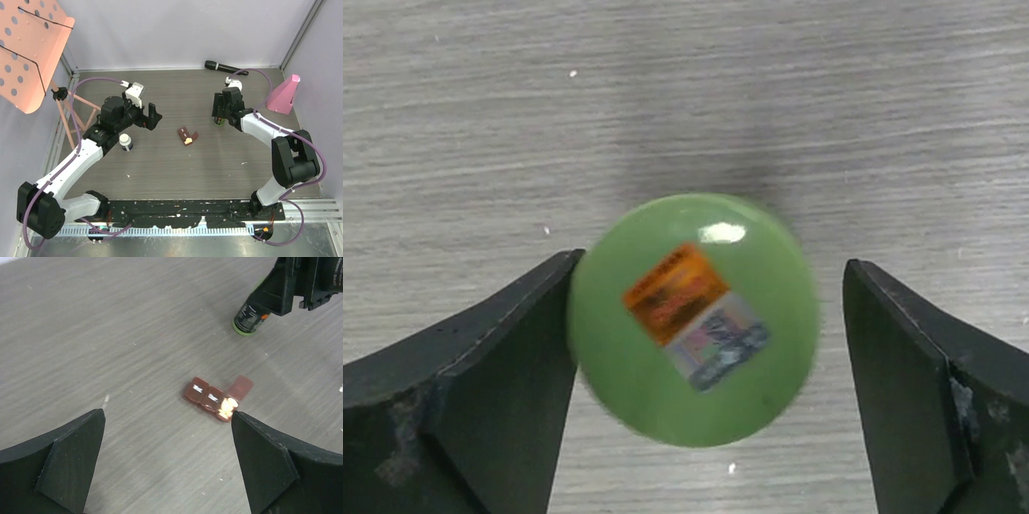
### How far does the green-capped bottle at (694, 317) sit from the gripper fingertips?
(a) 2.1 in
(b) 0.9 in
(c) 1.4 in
(b)

